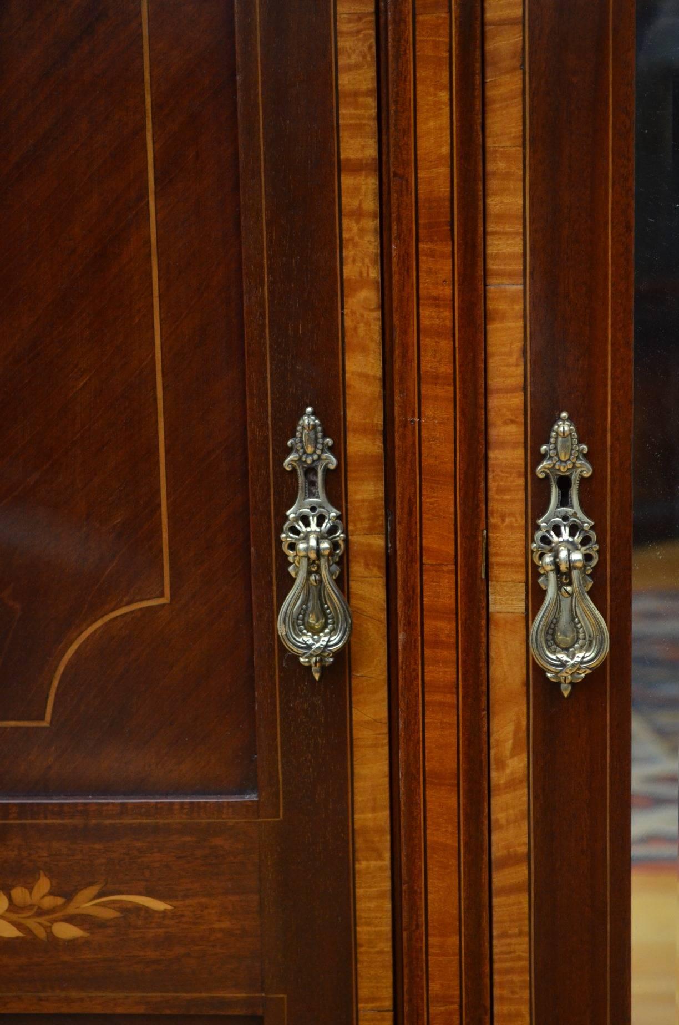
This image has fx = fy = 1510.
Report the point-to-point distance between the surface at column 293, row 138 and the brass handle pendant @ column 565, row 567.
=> Roughly 8.8in.
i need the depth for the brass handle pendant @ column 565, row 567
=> Its depth is about 26.0in.
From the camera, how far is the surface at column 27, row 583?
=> Maybe 27.5in.
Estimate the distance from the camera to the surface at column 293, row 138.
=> 26.2in from the camera.
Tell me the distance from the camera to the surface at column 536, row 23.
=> 25.2in or so.
